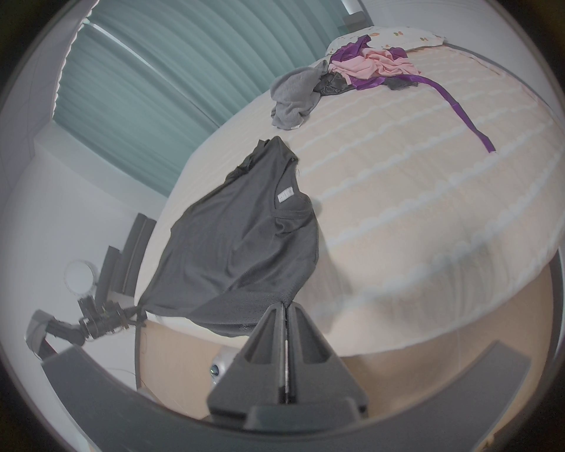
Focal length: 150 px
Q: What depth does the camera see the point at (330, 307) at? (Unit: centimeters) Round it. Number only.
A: 16
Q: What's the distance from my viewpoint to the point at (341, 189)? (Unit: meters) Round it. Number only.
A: 0.22
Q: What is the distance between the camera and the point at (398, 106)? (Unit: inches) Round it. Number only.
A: 8
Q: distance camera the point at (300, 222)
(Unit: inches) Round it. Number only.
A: 9
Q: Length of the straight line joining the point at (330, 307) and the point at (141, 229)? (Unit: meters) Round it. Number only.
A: 2.70
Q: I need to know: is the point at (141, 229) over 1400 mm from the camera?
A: yep
